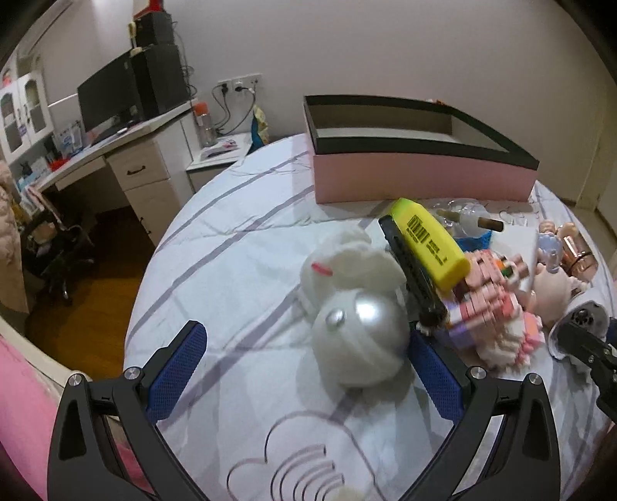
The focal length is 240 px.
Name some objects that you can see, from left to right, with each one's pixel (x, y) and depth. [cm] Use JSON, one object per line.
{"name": "white cabinet", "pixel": [155, 205], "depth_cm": 93.6}
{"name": "clear plastic bottle", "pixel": [207, 137], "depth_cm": 109.4}
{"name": "white plush toy", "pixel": [349, 284], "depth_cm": 9.8}
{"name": "pink box", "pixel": [362, 148], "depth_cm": 16.8}
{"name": "yellow highlighter", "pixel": [437, 251], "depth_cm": 11.2}

